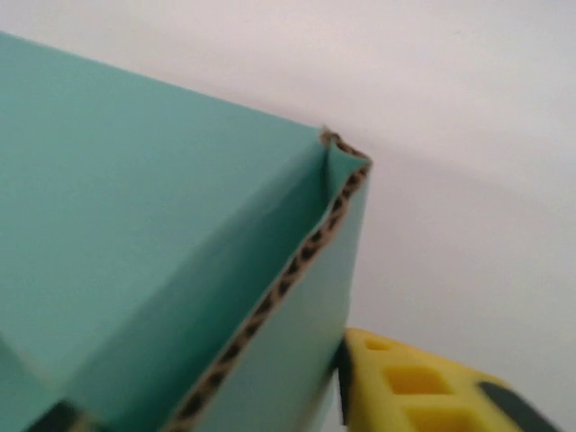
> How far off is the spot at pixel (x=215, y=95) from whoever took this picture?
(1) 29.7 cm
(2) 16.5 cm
(1) 29.7 cm
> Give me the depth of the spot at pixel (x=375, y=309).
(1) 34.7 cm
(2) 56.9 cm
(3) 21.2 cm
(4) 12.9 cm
(3) 21.2 cm
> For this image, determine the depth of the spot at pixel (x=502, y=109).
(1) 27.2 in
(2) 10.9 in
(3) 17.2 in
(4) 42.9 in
(2) 10.9 in
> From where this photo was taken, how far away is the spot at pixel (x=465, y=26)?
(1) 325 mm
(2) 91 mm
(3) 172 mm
(1) 325 mm
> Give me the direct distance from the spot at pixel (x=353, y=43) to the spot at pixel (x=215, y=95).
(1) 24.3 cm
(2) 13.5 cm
(2) 13.5 cm
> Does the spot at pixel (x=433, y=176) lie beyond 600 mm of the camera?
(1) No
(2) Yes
(1) No
